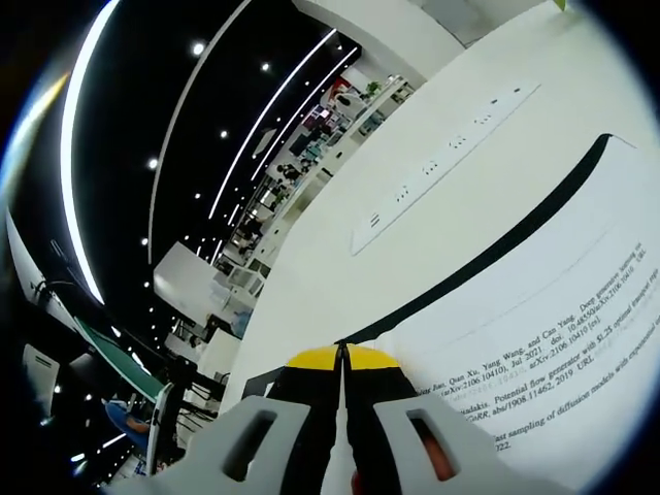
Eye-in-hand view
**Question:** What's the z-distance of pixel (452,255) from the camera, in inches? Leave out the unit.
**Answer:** 4.7

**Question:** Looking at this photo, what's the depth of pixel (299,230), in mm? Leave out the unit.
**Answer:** 682

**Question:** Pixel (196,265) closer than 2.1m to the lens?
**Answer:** no

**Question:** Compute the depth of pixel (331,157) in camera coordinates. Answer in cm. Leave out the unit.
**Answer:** 199.7

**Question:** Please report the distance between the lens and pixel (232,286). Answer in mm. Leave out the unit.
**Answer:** 3129

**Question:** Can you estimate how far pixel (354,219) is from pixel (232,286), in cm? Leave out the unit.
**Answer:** 333.5

